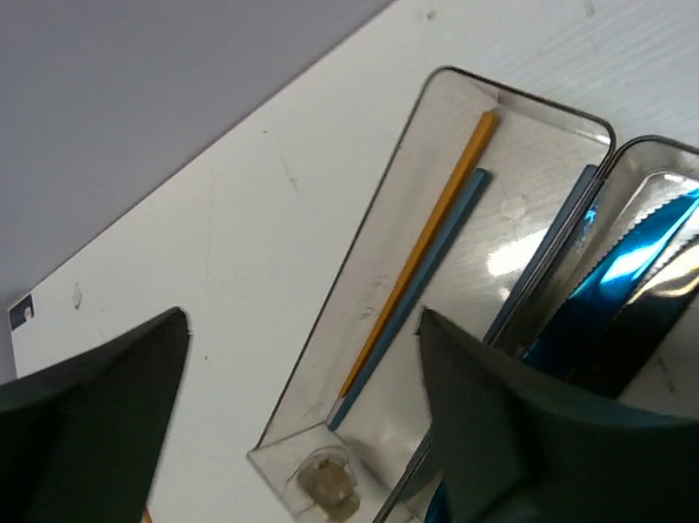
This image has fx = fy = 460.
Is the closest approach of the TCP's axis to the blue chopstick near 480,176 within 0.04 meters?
No.
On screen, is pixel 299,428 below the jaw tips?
Yes.
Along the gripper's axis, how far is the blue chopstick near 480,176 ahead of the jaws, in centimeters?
10.2 centimeters.
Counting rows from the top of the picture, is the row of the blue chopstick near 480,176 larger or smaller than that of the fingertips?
Smaller.
